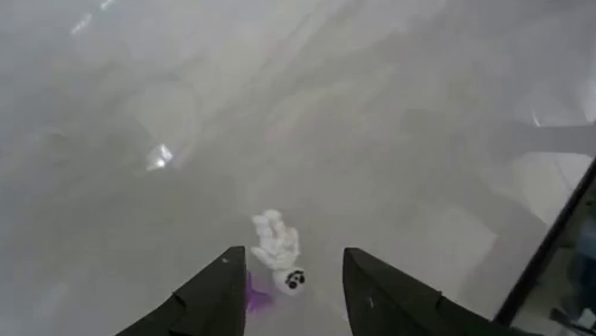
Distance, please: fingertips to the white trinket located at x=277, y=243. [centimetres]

5.3 centimetres.

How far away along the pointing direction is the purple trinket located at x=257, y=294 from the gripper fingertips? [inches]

1.6 inches.

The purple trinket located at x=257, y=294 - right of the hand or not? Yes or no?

No.

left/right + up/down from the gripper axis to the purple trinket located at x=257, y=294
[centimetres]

1.2 centimetres to the left and 3.9 centimetres down.

